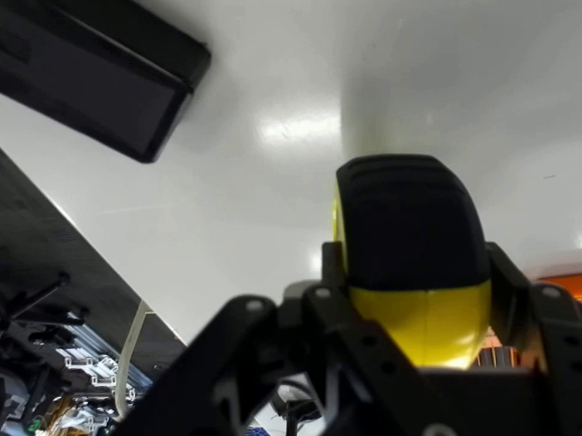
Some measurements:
What distance is the tabletop seen at <237, 200> from the camera at (cm)?
Close to 23.6 cm.

Say which is nearer to the lens: pixel <67, 95> or pixel <96, 389>.
Pixel <67, 95> is nearer.

Tell me the distance between the camera and pixel <78, 263>. Report lengths in cm.
Its depth is about 205.2 cm.

What's the depth to pixel <150, 375> (cm)?
Looks like 308.9 cm.

